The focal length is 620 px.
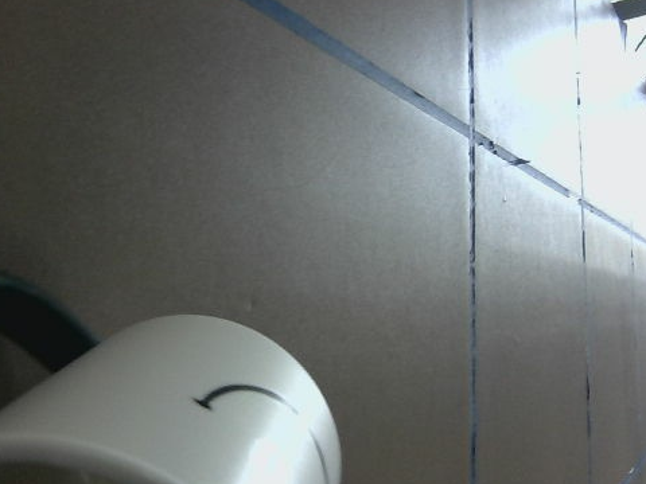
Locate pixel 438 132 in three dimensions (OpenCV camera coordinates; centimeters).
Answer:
(8.2, -7.8, 44.4)

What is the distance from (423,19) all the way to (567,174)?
15.33 inches

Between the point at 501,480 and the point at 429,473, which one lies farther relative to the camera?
the point at 501,480

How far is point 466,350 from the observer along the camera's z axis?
1.535 ft

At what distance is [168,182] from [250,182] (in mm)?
47

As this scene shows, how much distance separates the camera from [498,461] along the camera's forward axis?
511mm

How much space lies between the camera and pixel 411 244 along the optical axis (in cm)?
40.1

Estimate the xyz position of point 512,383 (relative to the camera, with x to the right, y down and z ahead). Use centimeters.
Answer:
(16.3, 12.3, 54.9)

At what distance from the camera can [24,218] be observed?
18.7 centimetres

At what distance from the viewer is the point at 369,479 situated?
34.6 cm

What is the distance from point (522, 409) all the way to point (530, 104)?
0.985 feet

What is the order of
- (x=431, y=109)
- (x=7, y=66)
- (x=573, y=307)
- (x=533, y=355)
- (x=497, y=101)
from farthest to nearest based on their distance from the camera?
(x=573, y=307) → (x=533, y=355) → (x=497, y=101) → (x=431, y=109) → (x=7, y=66)

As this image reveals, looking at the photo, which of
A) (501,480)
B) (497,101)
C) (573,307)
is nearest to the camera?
(501,480)

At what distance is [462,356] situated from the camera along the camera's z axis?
46.0 cm

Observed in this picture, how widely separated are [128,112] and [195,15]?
0.186 feet

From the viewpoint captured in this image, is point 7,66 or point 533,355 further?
point 533,355

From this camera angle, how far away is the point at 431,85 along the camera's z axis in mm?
437

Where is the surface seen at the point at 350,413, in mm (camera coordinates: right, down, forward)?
(14, 90, 333)

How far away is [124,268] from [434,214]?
261mm

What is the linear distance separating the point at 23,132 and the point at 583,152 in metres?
0.774

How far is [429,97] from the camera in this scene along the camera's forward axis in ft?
1.424

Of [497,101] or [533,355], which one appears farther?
[533,355]

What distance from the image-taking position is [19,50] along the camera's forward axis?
18.7 cm
